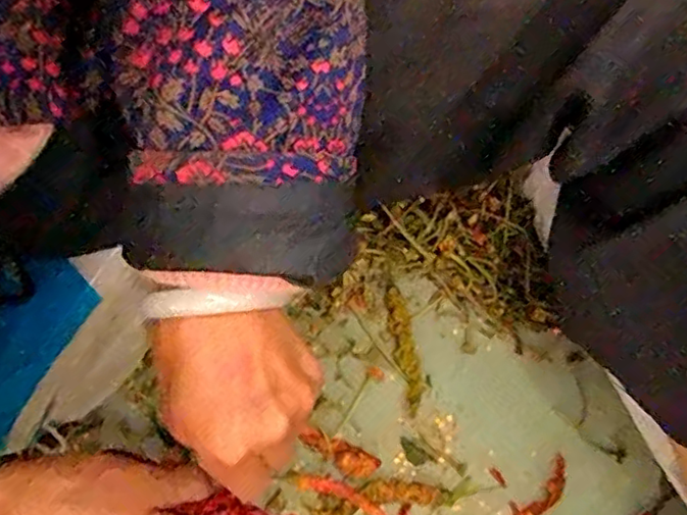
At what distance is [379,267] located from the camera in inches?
16.18

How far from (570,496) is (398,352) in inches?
5.49

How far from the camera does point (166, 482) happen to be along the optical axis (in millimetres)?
281

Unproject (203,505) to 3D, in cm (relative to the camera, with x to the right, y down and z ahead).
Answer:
(-6.6, 11.7, 29.6)

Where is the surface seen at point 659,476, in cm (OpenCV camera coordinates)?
(20.1, 13.8, 38.4)

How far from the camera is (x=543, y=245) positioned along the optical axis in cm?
39.1

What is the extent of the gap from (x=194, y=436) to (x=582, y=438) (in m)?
0.259

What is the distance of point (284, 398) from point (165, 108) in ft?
0.439

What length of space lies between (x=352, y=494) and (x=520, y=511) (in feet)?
0.347

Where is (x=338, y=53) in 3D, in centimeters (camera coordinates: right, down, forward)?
(-0.2, -8.9, 26.1)

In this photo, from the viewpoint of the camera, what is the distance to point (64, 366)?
34.8 cm

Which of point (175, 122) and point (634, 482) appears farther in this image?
point (634, 482)

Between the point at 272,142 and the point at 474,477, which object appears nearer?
the point at 272,142

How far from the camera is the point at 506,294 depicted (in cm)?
40.2

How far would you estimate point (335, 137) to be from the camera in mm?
264

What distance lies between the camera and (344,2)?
0.265 m

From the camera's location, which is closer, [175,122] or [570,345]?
[175,122]

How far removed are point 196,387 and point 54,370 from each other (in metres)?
0.125

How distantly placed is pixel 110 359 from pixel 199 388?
0.119m

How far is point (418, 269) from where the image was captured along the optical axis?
410mm

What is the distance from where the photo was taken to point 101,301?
0.353 meters
